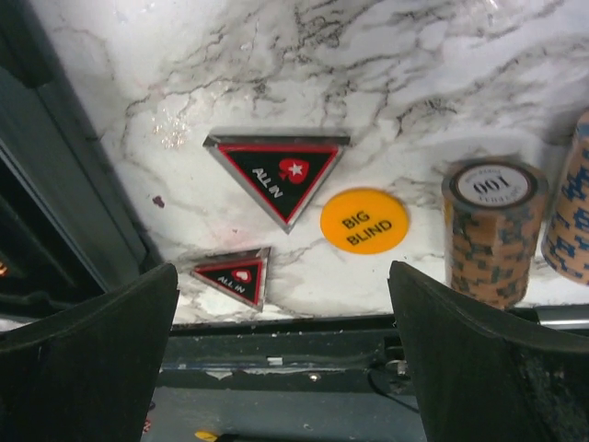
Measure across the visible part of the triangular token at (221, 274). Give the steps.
Actual span ≈ 5.3 cm
Endpoints: (191, 272), (265, 279)
Span in the image = √((265 - 191)² + (279 - 272)²) = 74 px
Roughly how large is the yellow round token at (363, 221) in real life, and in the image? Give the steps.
Actual span ≈ 4.8 cm
Endpoints: (320, 221), (408, 221)
Span in the image = 408 - 320 = 88 px
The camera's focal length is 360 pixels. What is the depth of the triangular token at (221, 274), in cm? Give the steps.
Depth = focal length × actual span / span in the image = 360 × 5.3 / 74 = 25.8 cm
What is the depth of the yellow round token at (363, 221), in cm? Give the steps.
Depth = focal length × actual span / span in the image = 360 × 4.8 / 88 = 19.6 cm
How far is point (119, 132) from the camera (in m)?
0.188
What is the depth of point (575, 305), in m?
0.228
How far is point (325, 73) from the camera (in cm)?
14.8
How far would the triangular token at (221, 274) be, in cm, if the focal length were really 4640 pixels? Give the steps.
Depth = focal length × actual span / span in the image = 4640 × 5.3 / 74 = 332.3 cm
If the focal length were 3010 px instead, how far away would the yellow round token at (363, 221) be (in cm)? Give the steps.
Depth = focal length × actual span / span in the image = 3010 × 4.8 / 88 = 164.2 cm
